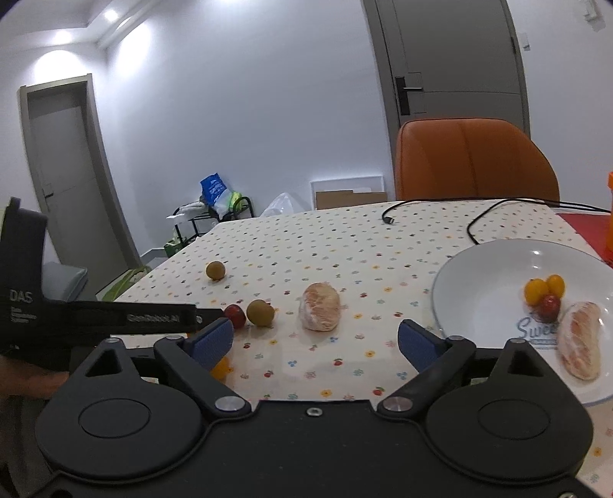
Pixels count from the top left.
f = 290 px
1. how far the white plate near x=477, y=291 from the brownish-green fruit near x=260, y=313
[cm] Round it. Format: JSON
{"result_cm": 21}
2. Does the brownish-green fruit near x=260, y=313 fit in 6 cm of space side to side? Format: JSON
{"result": true}
3. Report the depth value at the white plate. [cm] Round it. Format: JSON
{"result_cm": 23}
